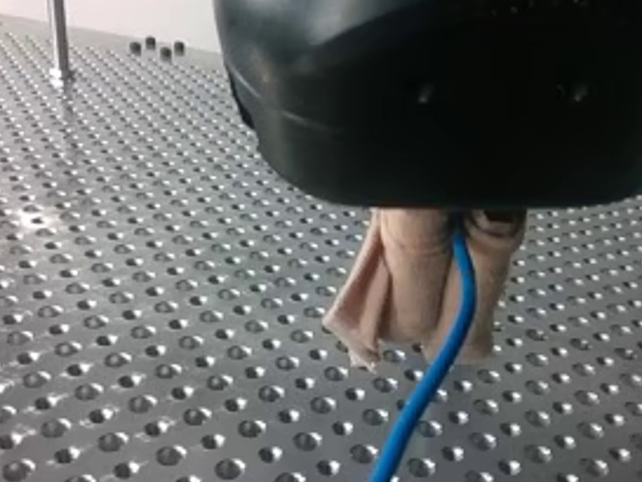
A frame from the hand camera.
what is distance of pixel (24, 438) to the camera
It's about 0.243 m away.
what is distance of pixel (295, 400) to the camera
It's about 0.266 m away.
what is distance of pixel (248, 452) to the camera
It's about 0.241 m away.
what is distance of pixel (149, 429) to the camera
It's about 0.252 m away.
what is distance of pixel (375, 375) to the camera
It's about 0.283 m away.
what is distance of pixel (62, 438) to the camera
It's about 0.244 m away.
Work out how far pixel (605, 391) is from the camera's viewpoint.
It's about 0.289 m away.
